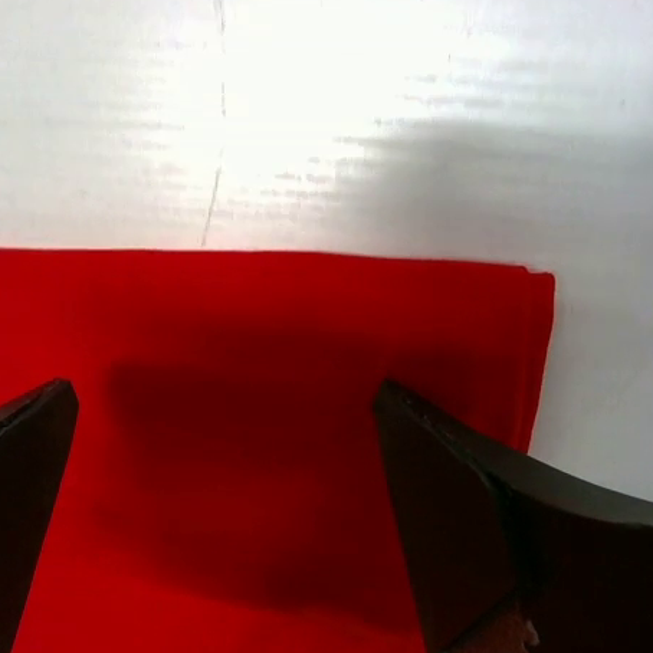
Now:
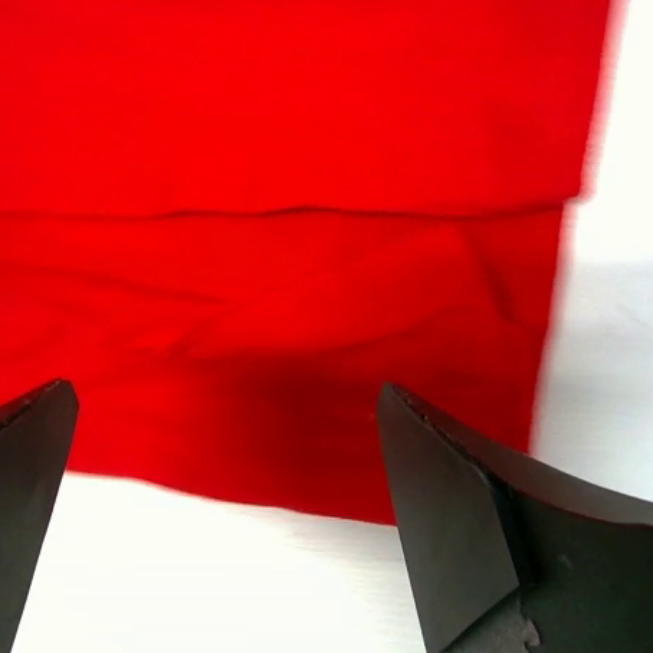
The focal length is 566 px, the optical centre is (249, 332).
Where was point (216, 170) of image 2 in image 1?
hidden
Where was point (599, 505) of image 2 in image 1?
on the gripper
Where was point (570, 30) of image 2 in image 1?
hidden
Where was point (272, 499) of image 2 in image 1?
out of view
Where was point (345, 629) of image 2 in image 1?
out of view
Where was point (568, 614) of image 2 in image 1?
on the gripper
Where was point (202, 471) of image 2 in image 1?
out of view
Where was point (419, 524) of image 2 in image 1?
on the gripper
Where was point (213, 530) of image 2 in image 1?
out of view
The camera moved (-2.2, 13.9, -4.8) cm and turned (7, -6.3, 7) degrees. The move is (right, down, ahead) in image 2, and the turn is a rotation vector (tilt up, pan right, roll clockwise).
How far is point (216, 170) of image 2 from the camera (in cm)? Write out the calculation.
Same point in image 1: hidden, so can't triangulate
Depth ≈ 22.4 cm
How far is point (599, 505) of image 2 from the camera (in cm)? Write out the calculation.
Same point in image 1: it moves with the camera, so can't triangulate
Depth ≈ 7.1 cm
